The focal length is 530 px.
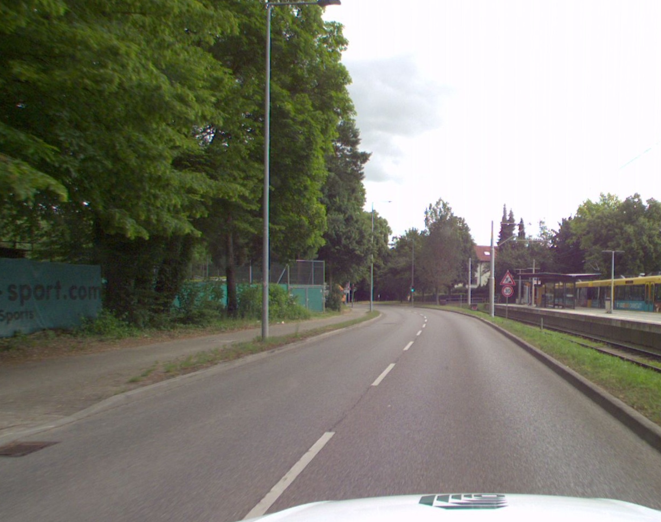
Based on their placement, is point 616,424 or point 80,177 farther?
point 80,177

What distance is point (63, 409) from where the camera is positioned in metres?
7.92

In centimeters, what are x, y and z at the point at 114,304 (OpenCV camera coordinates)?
(-794, 175, 2292)

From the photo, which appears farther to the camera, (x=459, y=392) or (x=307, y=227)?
(x=307, y=227)

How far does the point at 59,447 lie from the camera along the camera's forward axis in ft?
20.5

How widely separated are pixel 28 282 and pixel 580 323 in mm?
26514

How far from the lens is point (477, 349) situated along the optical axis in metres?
14.2

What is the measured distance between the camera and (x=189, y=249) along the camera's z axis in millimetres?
22074

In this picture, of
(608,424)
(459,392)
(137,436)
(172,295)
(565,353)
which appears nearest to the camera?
(608,424)

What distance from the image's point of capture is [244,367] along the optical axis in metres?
12.3

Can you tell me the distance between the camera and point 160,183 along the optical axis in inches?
388

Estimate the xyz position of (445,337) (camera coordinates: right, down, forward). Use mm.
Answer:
(4401, 2823, 19219)

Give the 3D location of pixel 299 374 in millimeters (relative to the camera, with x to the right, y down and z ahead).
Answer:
(-499, 2249, 10780)

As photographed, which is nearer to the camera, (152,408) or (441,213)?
(152,408)

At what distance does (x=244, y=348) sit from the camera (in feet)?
46.3

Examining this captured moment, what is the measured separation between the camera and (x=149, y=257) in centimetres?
1920

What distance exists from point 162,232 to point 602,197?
240 ft

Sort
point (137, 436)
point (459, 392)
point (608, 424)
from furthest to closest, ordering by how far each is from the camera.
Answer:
point (459, 392), point (137, 436), point (608, 424)

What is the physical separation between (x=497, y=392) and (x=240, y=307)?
2279 centimetres

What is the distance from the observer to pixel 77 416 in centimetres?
767

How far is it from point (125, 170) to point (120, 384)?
3.45 meters

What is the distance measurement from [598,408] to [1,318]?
1364cm

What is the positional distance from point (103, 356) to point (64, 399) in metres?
4.99
